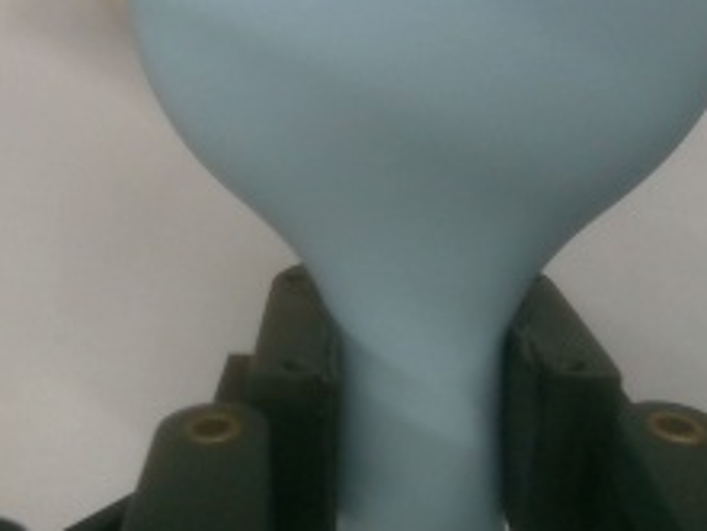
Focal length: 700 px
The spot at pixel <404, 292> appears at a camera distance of 3.1 inches.
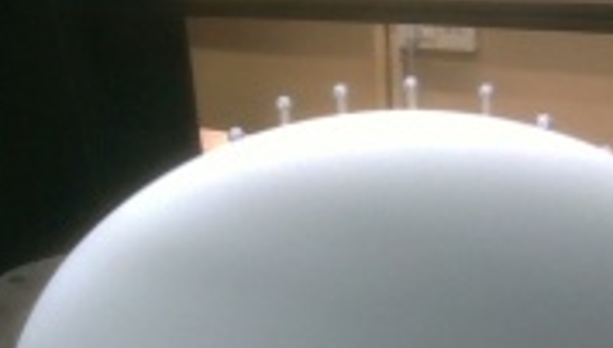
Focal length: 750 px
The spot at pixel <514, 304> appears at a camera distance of 2.5 inches.
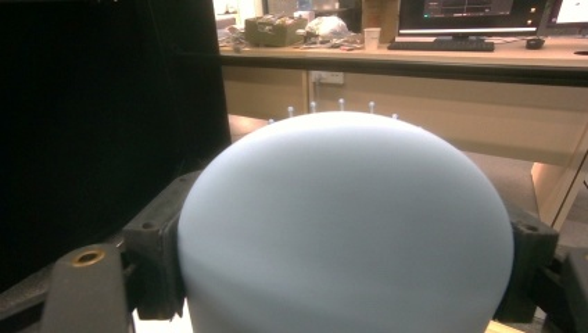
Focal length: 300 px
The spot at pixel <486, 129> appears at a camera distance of 51.4 inches.
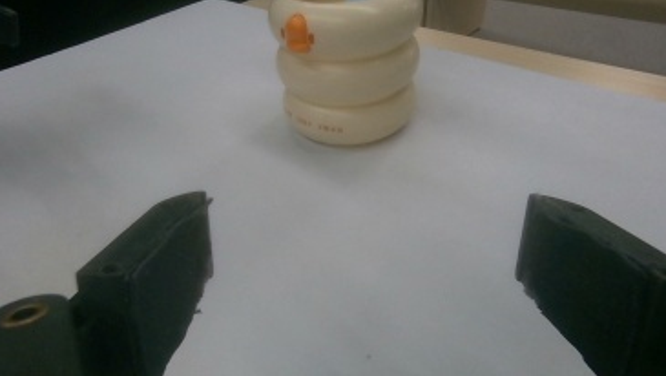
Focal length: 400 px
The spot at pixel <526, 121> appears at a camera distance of 12.0 inches.
